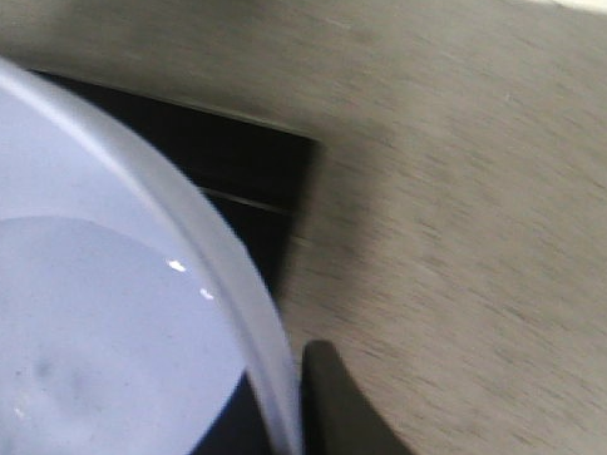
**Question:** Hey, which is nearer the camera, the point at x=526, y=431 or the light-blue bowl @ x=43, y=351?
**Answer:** light-blue bowl @ x=43, y=351

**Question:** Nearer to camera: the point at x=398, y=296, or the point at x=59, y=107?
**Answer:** point at x=59, y=107

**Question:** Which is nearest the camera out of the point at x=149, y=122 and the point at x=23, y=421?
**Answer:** point at x=23, y=421

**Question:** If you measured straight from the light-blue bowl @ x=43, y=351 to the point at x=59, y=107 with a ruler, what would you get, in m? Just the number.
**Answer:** 0.061

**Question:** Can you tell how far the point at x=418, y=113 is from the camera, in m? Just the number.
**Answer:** 0.335

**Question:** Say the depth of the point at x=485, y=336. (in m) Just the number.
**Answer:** 0.302

